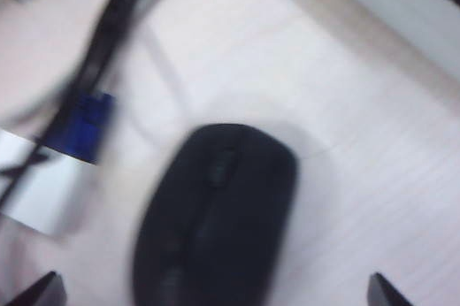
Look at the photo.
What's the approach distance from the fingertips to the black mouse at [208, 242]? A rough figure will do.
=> Around 2 in to go.
